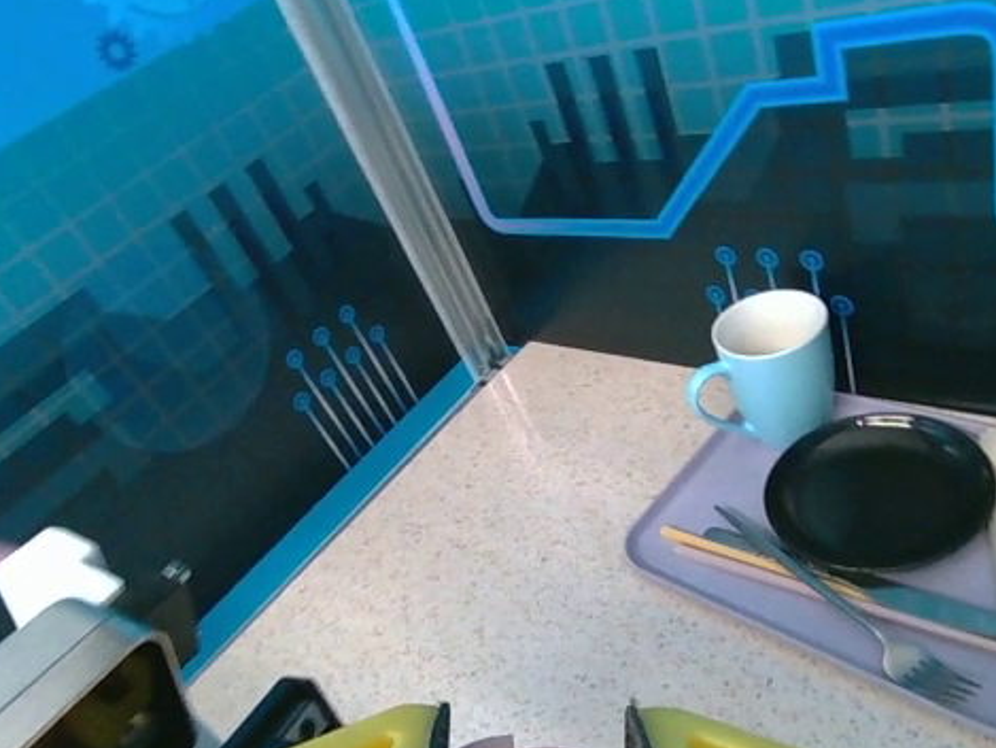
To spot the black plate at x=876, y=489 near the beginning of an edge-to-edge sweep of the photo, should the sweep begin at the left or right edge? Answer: right
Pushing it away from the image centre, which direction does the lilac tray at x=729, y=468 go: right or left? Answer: right
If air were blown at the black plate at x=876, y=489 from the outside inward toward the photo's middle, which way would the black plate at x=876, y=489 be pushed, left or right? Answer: left
